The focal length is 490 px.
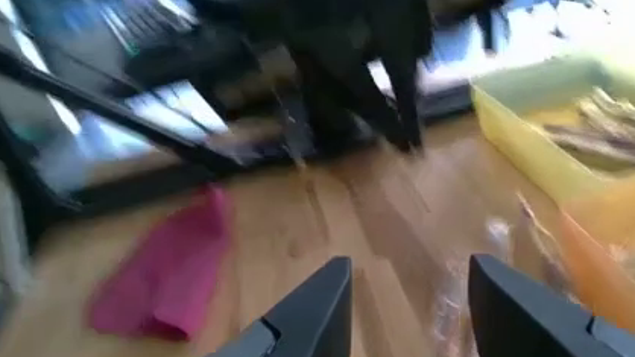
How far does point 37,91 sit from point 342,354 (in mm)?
558

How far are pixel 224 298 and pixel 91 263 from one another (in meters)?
0.183

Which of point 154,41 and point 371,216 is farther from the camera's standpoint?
point 154,41

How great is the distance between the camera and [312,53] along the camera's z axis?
10.01 inches

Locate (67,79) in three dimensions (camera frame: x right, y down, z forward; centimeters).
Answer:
(-26.3, -10.5, 55.4)

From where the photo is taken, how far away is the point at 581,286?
1.098 feet

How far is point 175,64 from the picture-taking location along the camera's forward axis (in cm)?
91.9

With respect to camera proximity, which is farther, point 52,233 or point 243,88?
point 52,233

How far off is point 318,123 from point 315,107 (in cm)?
2.1

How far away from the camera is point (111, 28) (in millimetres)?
1200

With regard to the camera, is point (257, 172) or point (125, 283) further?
point (257, 172)

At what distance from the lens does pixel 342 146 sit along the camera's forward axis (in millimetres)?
619

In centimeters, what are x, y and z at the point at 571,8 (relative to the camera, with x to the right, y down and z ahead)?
(179.1, -120.2, 329.6)

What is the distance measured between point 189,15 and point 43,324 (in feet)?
2.615

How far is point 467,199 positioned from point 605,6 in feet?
11.605

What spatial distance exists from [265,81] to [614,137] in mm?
383

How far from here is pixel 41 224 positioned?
611 mm

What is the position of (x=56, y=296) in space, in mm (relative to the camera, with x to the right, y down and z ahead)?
(-251, 115, 502)

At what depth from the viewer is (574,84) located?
0.585 metres

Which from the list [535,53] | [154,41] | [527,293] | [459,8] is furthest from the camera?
[154,41]

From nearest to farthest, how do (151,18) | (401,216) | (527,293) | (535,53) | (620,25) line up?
(527,293), (401,216), (535,53), (151,18), (620,25)

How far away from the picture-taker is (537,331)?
0.222 feet

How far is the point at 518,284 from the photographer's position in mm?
84
